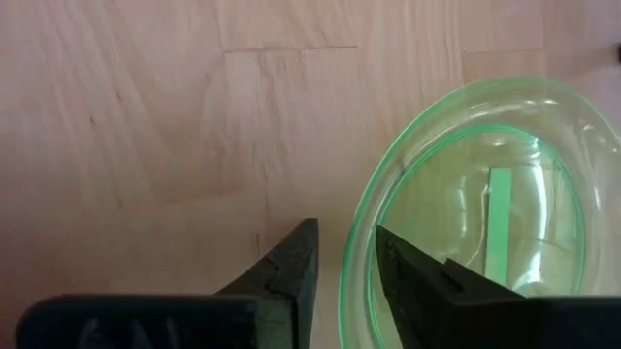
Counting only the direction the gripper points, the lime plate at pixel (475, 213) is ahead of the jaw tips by 2.1 centimetres.
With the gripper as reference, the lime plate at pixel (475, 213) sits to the right.
